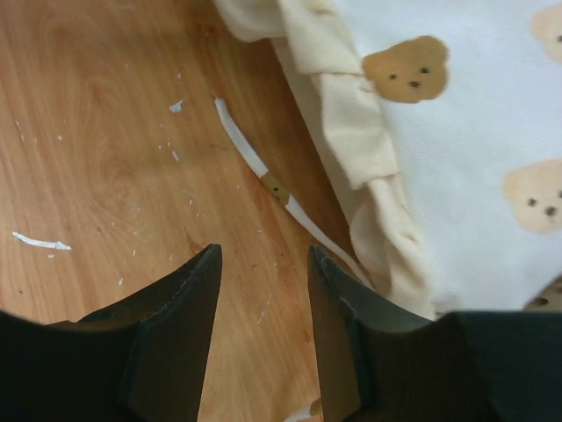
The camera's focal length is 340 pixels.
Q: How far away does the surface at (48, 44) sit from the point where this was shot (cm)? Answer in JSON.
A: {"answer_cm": 24.8}
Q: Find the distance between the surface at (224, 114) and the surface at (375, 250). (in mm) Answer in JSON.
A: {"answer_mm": 176}
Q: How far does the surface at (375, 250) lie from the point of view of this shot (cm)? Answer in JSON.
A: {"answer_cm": 18.2}
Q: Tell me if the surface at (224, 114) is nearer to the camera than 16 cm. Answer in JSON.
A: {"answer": false}
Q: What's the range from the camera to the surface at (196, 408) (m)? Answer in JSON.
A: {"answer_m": 0.102}
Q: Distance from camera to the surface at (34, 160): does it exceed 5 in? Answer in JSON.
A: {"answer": true}
